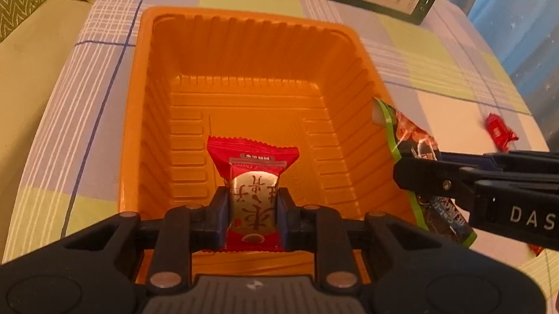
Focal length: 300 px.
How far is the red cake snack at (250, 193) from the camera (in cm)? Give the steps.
Actual span ~ 5.8 cm
Endpoints: (247, 250), (253, 141)
Span in pixels = sqrt((253 - 247)**2 + (250 - 141)**2) = 109 px
Distance from the camera = focal length * actual span / span in pixels = 300 * 5.8 / 109 = 16.0 cm
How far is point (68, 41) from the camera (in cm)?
73.9
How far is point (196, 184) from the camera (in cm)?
23.0
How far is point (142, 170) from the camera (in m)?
0.165
